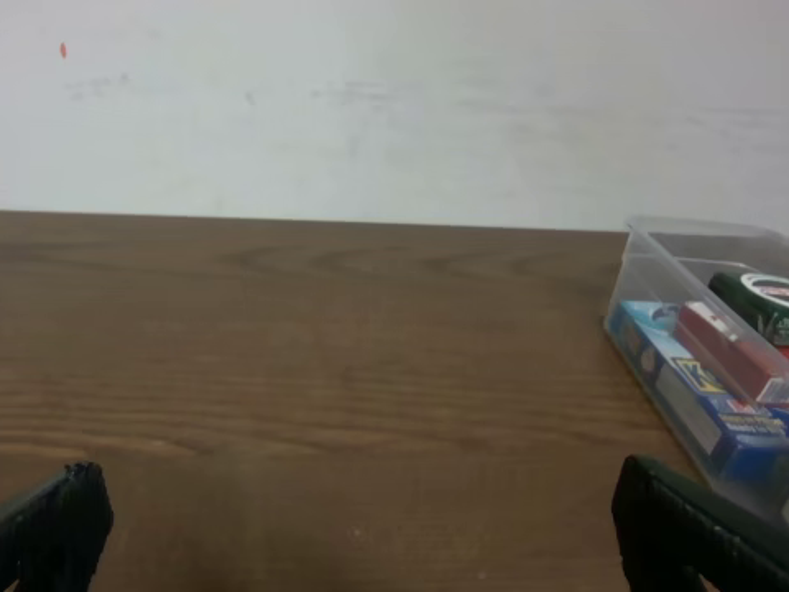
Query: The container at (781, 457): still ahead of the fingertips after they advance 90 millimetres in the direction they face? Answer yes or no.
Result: Yes.
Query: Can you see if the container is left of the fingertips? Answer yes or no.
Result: No.
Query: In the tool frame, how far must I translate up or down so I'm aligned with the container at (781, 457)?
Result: 141 millimetres down.
